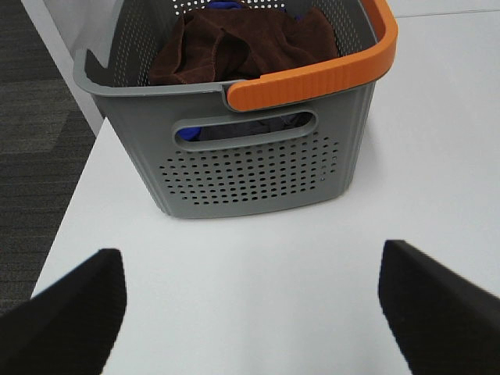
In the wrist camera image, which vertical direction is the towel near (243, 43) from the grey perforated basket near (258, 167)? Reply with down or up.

up

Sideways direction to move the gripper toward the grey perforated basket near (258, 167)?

right

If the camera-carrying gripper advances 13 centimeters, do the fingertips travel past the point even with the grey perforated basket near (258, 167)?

no

